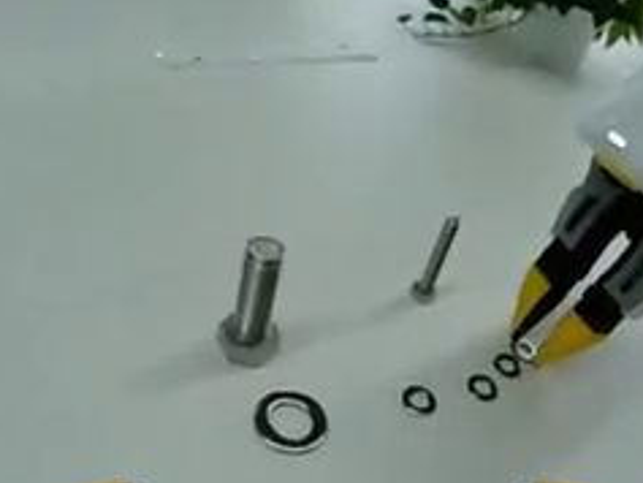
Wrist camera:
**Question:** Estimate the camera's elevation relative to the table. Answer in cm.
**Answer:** 23.3 cm

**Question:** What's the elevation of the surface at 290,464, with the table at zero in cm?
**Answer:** 0.0 cm

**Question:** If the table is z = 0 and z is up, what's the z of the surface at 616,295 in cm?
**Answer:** 7.3 cm

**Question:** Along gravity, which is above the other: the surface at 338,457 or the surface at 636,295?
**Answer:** the surface at 636,295

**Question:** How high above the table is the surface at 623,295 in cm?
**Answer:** 7.5 cm

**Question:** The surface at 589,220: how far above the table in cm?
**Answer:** 9.3 cm

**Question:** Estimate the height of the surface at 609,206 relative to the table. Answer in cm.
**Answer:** 10.6 cm

